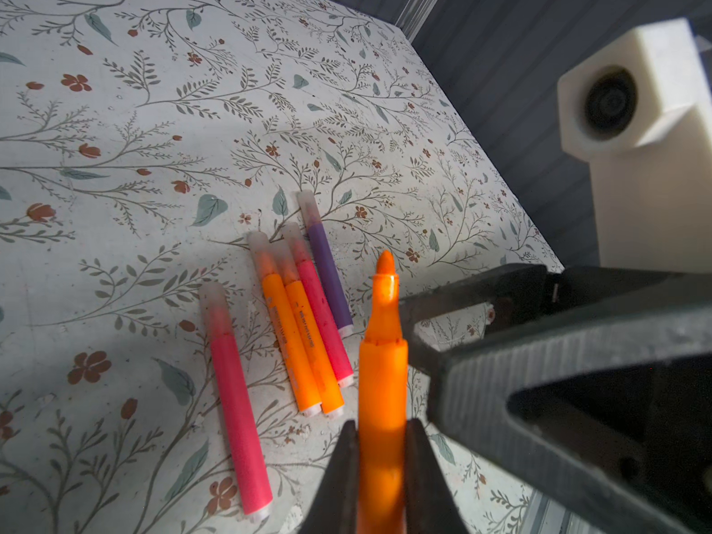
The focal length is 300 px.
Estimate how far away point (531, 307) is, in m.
0.135
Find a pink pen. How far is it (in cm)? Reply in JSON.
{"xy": [336, 352], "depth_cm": 23.1}
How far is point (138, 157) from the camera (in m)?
0.225
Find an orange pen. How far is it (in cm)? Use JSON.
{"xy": [384, 345], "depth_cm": 8.8}
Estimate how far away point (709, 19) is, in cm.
9.1
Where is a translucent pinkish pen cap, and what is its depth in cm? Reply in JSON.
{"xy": [306, 197], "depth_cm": 28.9}
